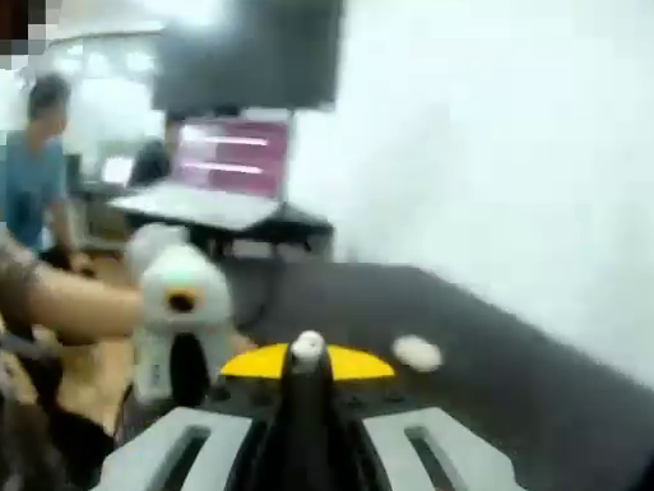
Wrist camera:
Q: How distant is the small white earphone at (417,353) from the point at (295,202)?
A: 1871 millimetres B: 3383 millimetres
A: A: 1871 millimetres
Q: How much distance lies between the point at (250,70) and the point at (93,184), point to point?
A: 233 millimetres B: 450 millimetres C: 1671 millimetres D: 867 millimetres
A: C: 1671 millimetres
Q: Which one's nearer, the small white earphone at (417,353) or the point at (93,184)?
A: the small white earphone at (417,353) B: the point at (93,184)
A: A: the small white earphone at (417,353)
